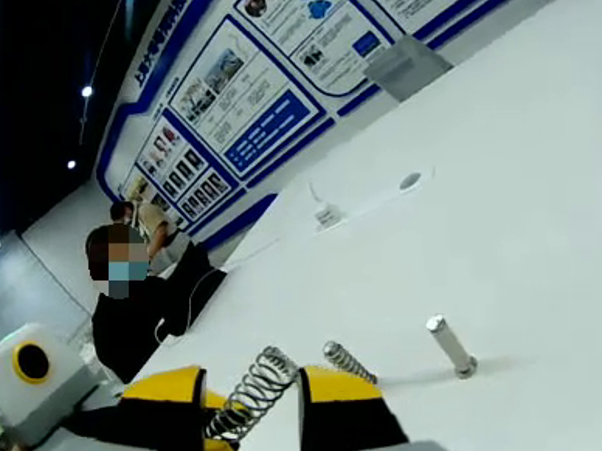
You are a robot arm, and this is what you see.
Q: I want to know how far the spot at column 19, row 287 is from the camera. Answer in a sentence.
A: The camera sees the spot at column 19, row 287 at a depth of 3.22 m.
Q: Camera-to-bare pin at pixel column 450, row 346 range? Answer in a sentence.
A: The z-distance from the camera to the bare pin at pixel column 450, row 346 is 0.18 m.
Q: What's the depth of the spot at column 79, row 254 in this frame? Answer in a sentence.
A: From the viewpoint of this photo, the spot at column 79, row 254 is 4.02 m away.
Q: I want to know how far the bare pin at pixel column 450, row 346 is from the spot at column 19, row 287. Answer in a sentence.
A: The distance separating the bare pin at pixel column 450, row 346 and the spot at column 19, row 287 is roughly 5.06 m.
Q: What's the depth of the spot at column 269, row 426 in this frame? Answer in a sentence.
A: The spot at column 269, row 426 has a depth from the camera of 0.28 m.
